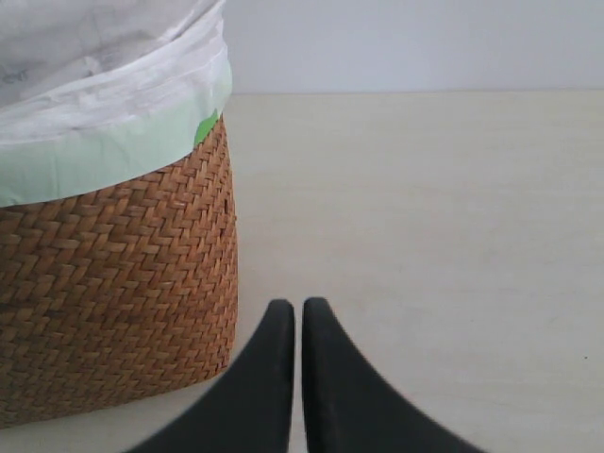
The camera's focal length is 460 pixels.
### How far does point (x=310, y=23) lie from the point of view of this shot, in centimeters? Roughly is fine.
62

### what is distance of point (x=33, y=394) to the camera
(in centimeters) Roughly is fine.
25

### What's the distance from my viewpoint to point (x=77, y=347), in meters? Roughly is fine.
0.23

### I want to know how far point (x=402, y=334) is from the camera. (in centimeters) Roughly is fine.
32

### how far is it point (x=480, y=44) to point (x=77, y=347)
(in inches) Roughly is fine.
22

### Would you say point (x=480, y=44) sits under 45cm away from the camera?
No.

